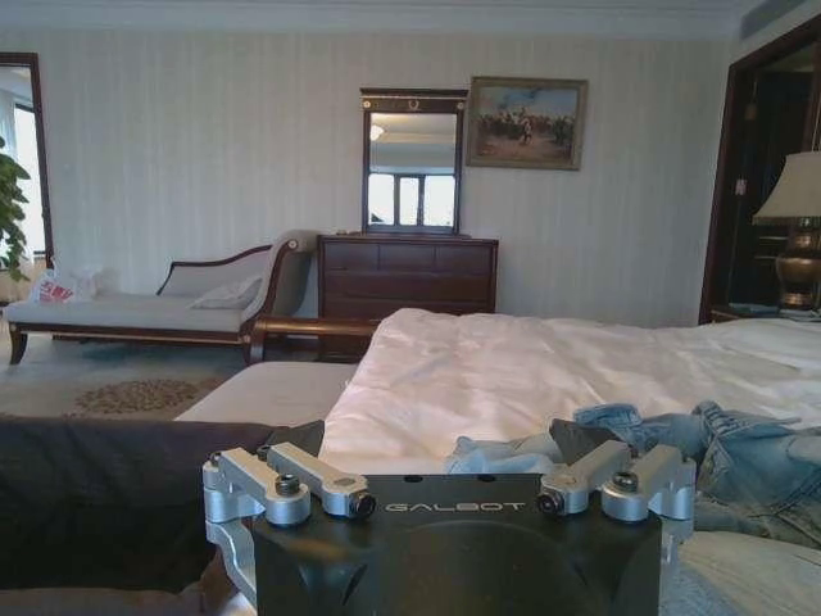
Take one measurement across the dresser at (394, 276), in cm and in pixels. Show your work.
Actual size ~ 114.0 cm
Endpoints: (318, 276), (495, 276)
Apparent size = 495 - 318 = 177 px
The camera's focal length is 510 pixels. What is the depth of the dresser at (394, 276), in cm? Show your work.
Depth = focal length * actual size / apparent size = 510 * 114.0 / 177 = 328.5 cm
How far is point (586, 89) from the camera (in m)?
3.503
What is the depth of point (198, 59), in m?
3.555
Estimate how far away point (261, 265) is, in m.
3.579
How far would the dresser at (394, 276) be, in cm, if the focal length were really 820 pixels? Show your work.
Depth = focal length * actual size / apparent size = 820 * 114.0 / 177 = 528.1 cm
